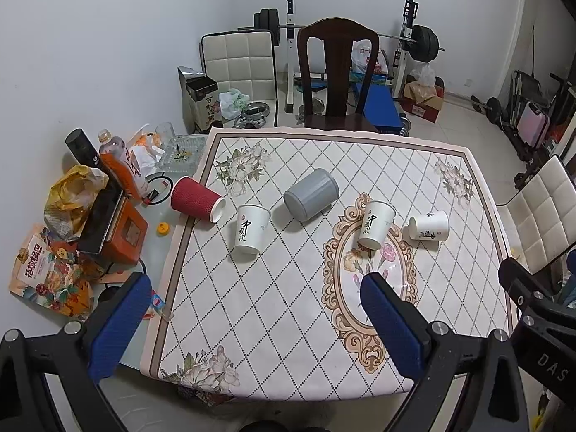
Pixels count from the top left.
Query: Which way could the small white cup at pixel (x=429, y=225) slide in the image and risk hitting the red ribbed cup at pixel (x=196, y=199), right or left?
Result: left
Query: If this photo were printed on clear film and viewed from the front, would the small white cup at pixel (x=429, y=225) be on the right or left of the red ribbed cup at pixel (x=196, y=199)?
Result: right
